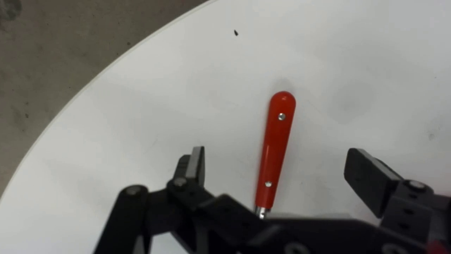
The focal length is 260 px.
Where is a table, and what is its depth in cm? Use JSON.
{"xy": [197, 98], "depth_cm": 19.3}
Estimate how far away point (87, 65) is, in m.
0.97
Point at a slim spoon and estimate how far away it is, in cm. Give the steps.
Position in the image: (276, 149)
Opposite edges: (262, 152), (284, 156)
Size in the image = sqrt((284 - 262)^2 + (156 - 152)^2) = 22 px
Actual size: about 1.6 cm
Distance from the camera = focal length * actual size / size in the image = 260 * 1.6 / 22 = 18.9 cm
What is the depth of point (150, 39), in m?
0.19
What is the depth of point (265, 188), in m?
0.19
